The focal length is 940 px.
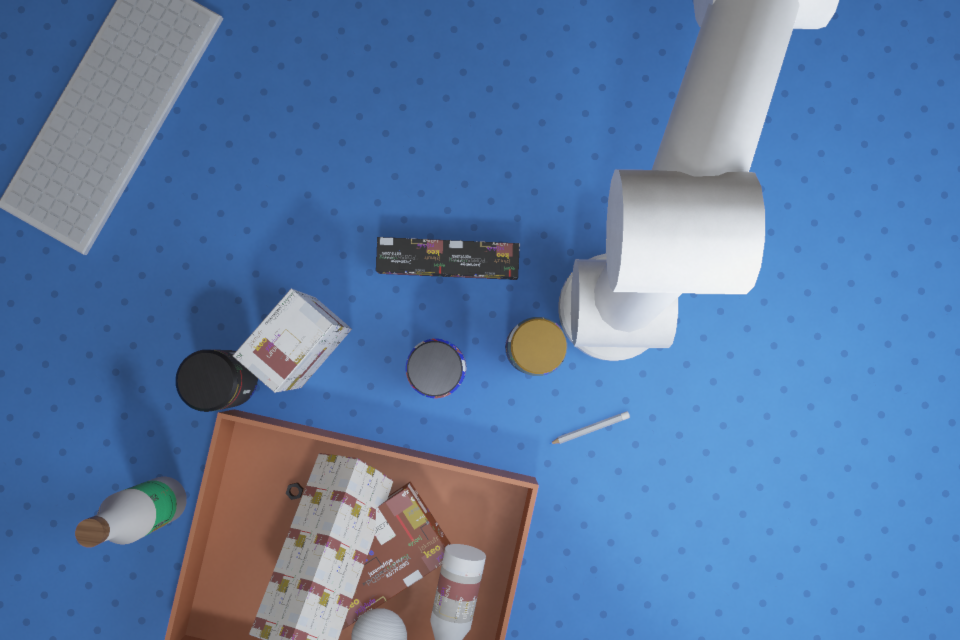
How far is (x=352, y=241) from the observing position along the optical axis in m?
1.230

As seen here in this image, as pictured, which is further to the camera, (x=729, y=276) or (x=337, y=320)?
(x=337, y=320)

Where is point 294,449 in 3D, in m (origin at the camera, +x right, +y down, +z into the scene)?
(-0.240, 0.167, 1.216)

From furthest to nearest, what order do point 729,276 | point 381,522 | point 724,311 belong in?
point 724,311, point 381,522, point 729,276

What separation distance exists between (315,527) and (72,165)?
0.566 m

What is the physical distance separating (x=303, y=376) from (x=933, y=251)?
0.828 metres

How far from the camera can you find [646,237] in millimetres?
750

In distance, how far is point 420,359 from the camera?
1107 mm

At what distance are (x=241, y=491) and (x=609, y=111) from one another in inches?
27.09

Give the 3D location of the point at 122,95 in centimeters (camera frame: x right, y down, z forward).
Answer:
(-46.3, -29.1, 122.1)

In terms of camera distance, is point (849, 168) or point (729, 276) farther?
point (849, 168)

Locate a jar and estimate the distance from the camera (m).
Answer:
(435, 368), 1.106 m

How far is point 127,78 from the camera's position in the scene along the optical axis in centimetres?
122.2

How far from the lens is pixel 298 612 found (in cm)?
105.5

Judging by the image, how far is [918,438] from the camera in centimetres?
121.9

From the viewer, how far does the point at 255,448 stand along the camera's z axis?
1216mm

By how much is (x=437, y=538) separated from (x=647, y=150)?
0.566 metres

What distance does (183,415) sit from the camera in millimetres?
1221

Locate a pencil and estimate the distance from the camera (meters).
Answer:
(591,428), 1.212 meters
